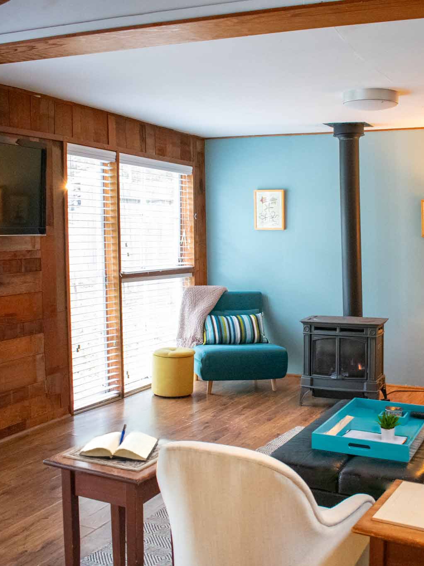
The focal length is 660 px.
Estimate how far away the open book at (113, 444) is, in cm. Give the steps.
Opposite edges: (86, 444), (155, 449)
Physical size ≈ 25.3 cm
Apparent size = √((155 − 86)² + (449 − 444)²) = 69 px
Depth = focal length × physical size ÷ apparent size = 660 × 25.3 ÷ 69 = 242.0 cm
